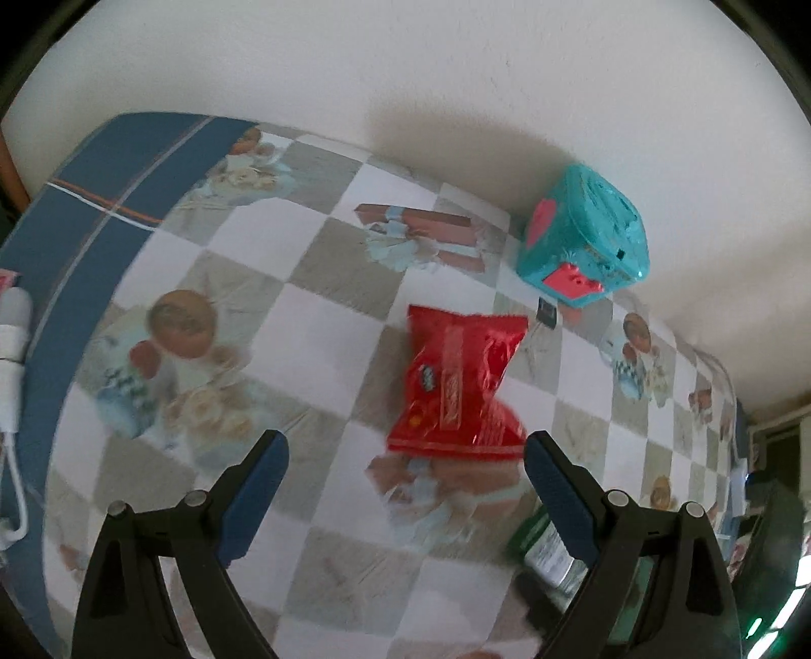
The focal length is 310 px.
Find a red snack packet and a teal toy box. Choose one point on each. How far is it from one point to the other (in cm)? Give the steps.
Red snack packet: pixel (451, 417), depth: about 14.5 cm
Teal toy box: pixel (584, 248), depth: about 16.7 cm
Gap in the image plane: about 13.3 cm
Depth gap = 16.7 - 14.5 = 2.2 cm
Total distance = sqrt(gap in the image plane^2 + depth gap^2) = sqrt(13.3^2 + 2.2^2) = 13.5 cm
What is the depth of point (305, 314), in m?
0.173
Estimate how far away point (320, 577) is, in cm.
12.8
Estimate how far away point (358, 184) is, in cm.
21.5
